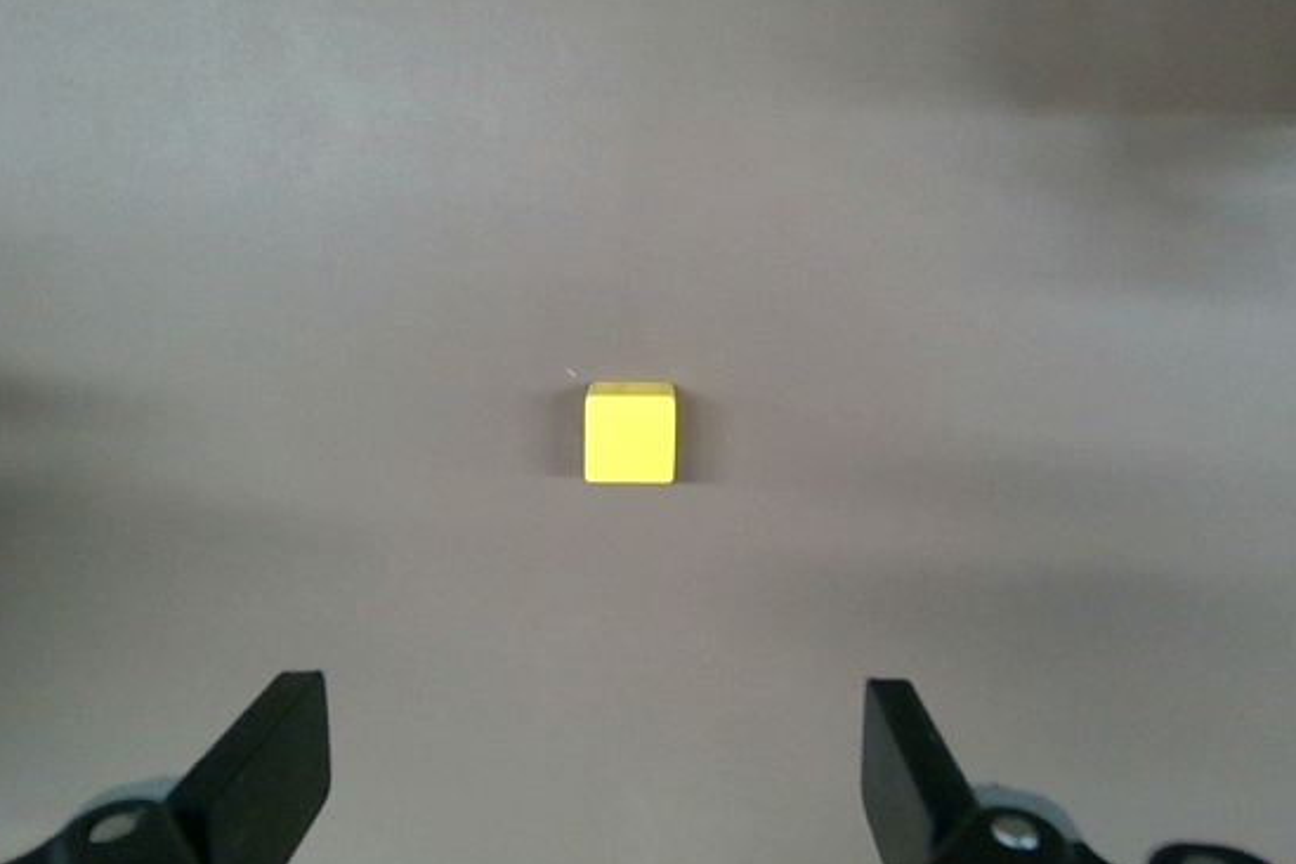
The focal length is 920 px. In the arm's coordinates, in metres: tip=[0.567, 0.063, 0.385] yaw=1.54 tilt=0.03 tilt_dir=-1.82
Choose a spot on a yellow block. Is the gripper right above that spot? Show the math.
Yellow block: at (629, 414)
Going straight down, the gripper lands at: (659, 411)
Gap right in the picture: about -0.016 m
Gap up in the picture: about -0.001 m
Picture right, in the arm's axes = (cos(yaw), sin(yaw)) = (cos(1.54), sin(1.54)) = (0.031, 1.000)
Picture up, in the arm's axes = (-sin(yaw), cos(yaw)) = (-1.000, 0.031)
Move = gap right * picture right + gap up * picture up = -0.016 * (0.031, 1.000) + (-0.001) * (-1.000, 0.031) = (0.001, -0.016) m
Target = tip + move = (0.567, 0.063) + (0.001, -0.016) = (0.568, 0.047) m
Length of the move = sqrt(0.001^2 + (-0.016)^2) = 0.016 m
Lined up (within 0.02 m)? 0.016 < 0.02, so yes
